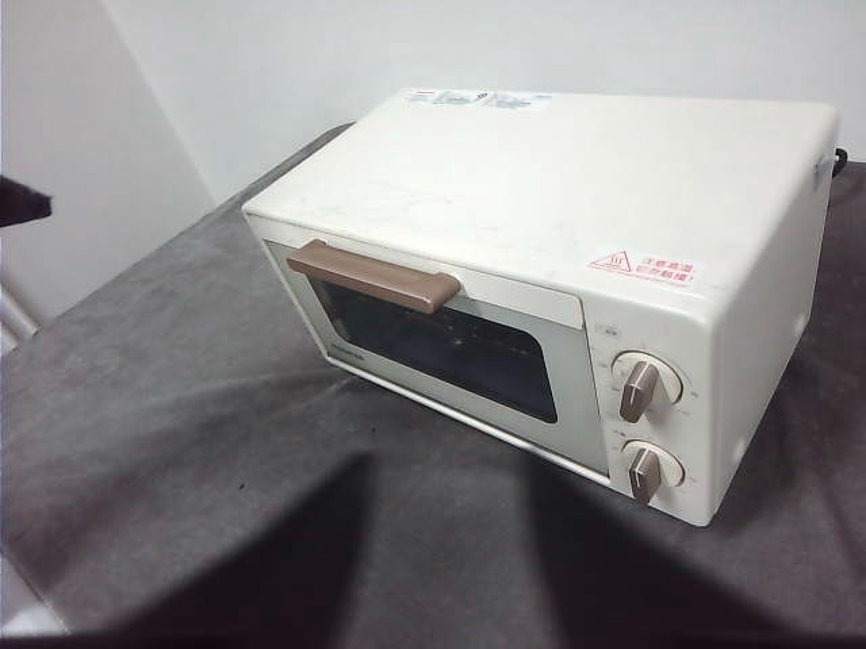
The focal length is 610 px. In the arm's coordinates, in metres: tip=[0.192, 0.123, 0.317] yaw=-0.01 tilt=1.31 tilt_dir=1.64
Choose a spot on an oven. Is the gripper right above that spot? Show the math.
Oven: at (568, 271)
Spot straight below the gripper: below the image
Offset right in the image ≈ 0.042 m
Offset up in the image ≈ 0.184 m
Image right, in the arm's axes = (cos(yaw), sin(yaw)) = (cos(-0.01), sin(-0.01)) = (1.000, -0.010)
Image up, in the arm's axes = (-sin(yaw), cos(yaw)) = (0.010, 1.000)
Move = offset right · image right + offset up · image up = 0.042 · (1.000, -0.010) + 0.184 · (0.010, 1.000) = (0.044, 0.184) m
Goal = tip + move = (0.192, 0.123) + (0.044, 0.184) = (0.236, 0.307) m
Length of the move = √(0.044² + 0.184²) = 0.189 m
Lined up (within 0.02 m)? 0.189 ≥ 0.02, so no
